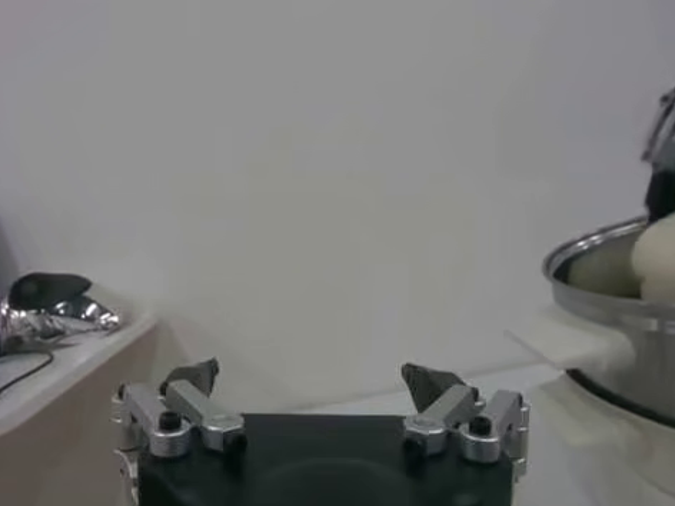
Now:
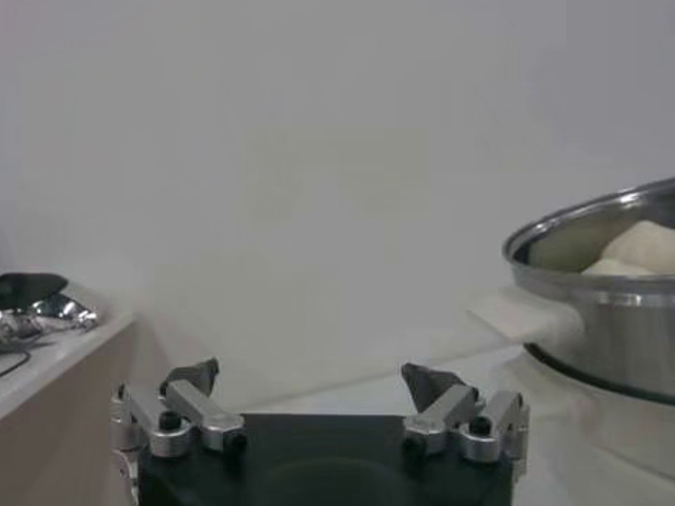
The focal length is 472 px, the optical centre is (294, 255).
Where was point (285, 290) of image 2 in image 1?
[308, 299]
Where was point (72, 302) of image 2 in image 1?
[94, 304]
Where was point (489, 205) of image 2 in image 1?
[520, 218]
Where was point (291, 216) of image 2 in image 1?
[316, 224]
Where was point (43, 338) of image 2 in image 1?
[66, 338]
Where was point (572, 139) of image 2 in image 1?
[609, 153]
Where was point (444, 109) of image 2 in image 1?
[476, 120]
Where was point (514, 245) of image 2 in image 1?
[554, 262]
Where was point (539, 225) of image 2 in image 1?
[581, 242]
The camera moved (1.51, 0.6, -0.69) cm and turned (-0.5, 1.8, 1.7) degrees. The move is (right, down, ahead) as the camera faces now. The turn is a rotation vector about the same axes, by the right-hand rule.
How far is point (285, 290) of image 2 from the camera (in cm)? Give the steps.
In image 1: (308, 299)
Lens distortion: small
With the camera's turn undone = (308, 299) rotated by (0.5, -1.8, -1.7) degrees = (294, 295)
Disparity in x = 294 - 285 = 9 px, too small to triangulate
Estimated depth ≈ 72.5 cm
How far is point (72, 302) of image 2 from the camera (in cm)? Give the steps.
In image 1: (94, 304)
Lens distortion: small
With the camera's turn undone = (94, 304) rotated by (0.5, -1.8, -1.7) degrees = (78, 307)
Disparity in x = 78 - 72 = 6 px, too small to triangulate
Estimated depth ≈ 70.1 cm
